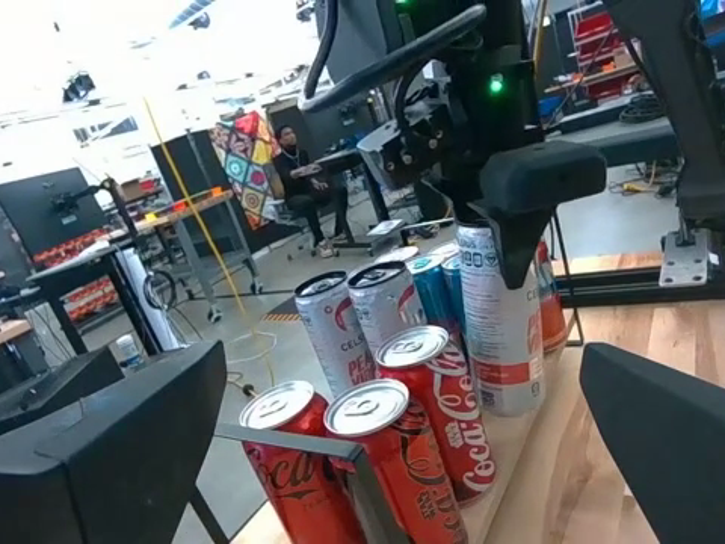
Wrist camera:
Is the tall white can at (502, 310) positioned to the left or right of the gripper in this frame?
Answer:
right
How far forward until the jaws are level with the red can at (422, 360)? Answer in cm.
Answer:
19.2 cm
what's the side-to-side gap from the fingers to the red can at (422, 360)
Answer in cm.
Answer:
3.0 cm to the right
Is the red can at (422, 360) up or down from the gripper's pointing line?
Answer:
down
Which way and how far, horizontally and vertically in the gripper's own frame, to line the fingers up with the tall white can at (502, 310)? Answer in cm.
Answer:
9.2 cm to the right, then 9.0 cm down
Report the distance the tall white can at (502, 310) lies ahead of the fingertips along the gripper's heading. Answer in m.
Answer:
0.231 m
